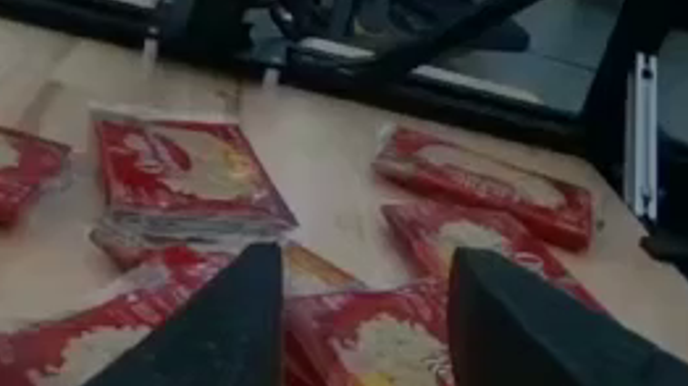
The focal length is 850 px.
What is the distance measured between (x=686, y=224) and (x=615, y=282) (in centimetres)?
27.4

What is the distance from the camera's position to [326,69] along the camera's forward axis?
762 millimetres

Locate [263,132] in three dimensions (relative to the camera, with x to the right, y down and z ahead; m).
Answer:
(-0.062, -0.047, 0.644)

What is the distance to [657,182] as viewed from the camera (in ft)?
2.389

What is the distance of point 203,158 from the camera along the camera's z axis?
1.810 feet

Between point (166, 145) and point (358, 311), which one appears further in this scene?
point (166, 145)

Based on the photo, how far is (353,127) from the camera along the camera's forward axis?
71.3 cm

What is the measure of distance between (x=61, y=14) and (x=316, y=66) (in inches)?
9.00

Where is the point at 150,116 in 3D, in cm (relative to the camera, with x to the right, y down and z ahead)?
(-13.9, -5.5, 60.2)

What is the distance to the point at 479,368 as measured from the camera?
93mm

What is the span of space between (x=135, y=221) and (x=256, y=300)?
388 mm

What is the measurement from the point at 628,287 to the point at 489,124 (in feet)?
0.792

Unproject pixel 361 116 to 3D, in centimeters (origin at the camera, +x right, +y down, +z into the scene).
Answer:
(1.4, -6.8, 74.6)

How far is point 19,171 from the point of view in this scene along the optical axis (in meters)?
0.456

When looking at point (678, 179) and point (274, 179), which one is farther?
point (678, 179)

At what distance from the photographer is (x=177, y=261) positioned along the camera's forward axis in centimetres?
42.6

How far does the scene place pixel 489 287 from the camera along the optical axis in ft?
0.296

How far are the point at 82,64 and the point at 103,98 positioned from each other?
68mm

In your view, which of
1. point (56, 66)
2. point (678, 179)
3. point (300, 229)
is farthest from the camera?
point (678, 179)

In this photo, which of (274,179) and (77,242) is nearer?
(77,242)

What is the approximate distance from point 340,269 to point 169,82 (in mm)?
273

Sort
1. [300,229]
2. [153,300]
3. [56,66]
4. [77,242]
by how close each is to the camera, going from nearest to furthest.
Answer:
[153,300], [77,242], [300,229], [56,66]

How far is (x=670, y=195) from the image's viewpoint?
0.807 m
